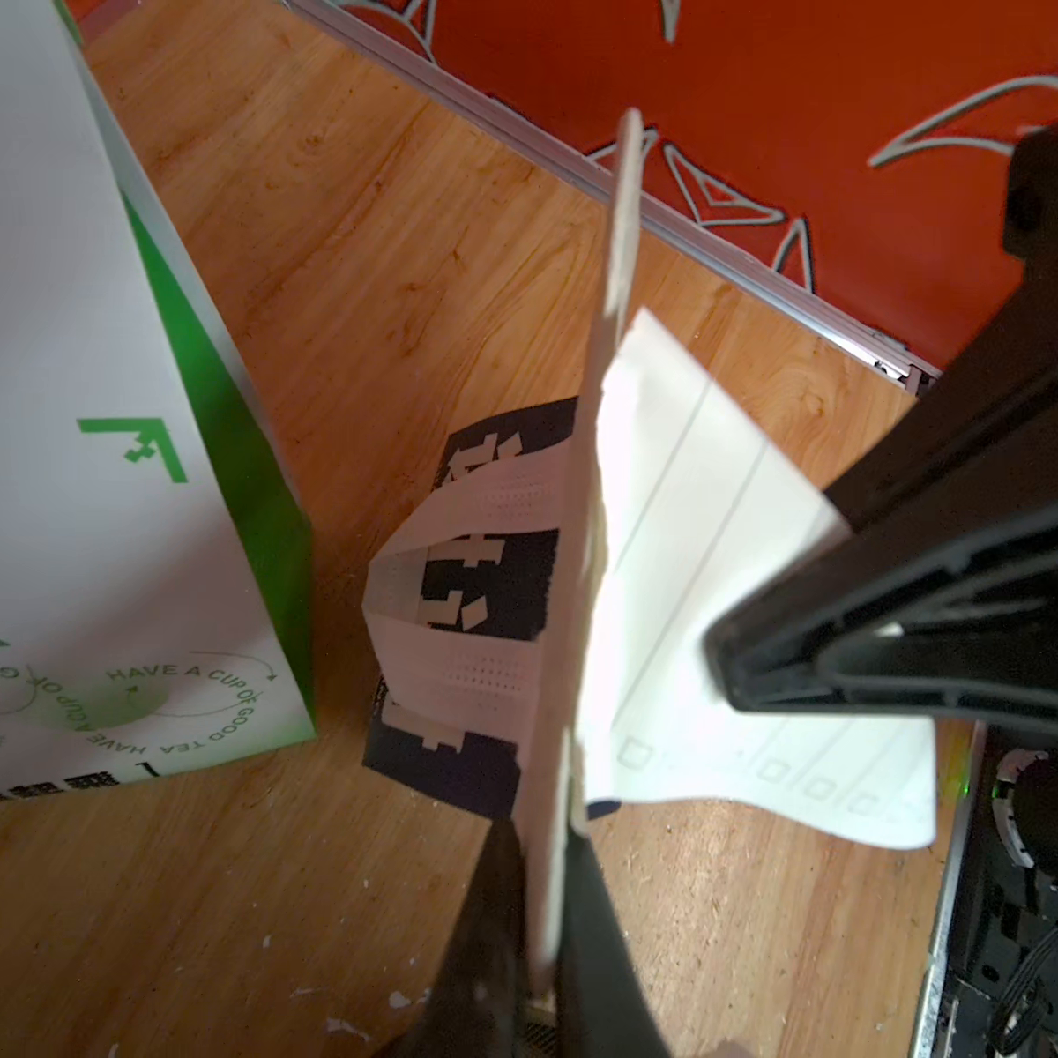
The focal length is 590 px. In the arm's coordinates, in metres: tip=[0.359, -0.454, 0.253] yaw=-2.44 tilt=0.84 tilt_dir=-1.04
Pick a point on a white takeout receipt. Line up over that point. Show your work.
White takeout receipt: at (680, 549)
Spot straight below the gripper: (538, 847)
Offset right in the image ≈ 0.015 m
Offset up in the image ≈ 0.037 m
Image right, in the arm's axes = (cos(yaw), sin(yaw)) = (cos(-2.44), sin(-2.44)) = (-0.764, -0.645)
Image up, in the arm's axes = (-sin(yaw), cos(yaw)) = (0.645, -0.764)
Move = offset right × image right + offset up × image up = 0.015 × (-0.764, -0.645) + 0.037 × (0.645, -0.764) = (0.012, -0.038) m
New position = tip + move = (0.359, -0.454) + (0.012, -0.038) = (0.371, -0.492) m
Distance to move = √(0.012² + (-0.038)²) = 0.040 m
Lined up to begin with (within 0.02 m)? 0.040 ≥ 0.02, so no
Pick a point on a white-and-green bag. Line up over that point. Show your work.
White-and-green bag: at (1, 459)
Spot straight below the gripper: (538, 847)
Offset right in the image ≈ -0.117 m
Offset up in the image ≈ 0.071 m
Image right, in the arm's axes = (cos(yaw), sin(yaw)) = (cos(-2.44), sin(-2.44)) = (-0.764, -0.645)
Image up, in the arm's axes = (-sin(yaw), cos(yaw)) = (0.645, -0.764)
Move = offset right × image right + offset up × image up = -0.117 × (-0.764, -0.645) + 0.071 × (0.645, -0.764) = (0.135, 0.021) m
New position = tip + move = (0.359, -0.454) + (0.135, 0.021) = (0.494, -0.433) m
Distance to move = √(0.135² + 0.021²) = 0.137 m
Lined up to begin with (within 0.02 m)? 0.137 ≥ 0.02, so no
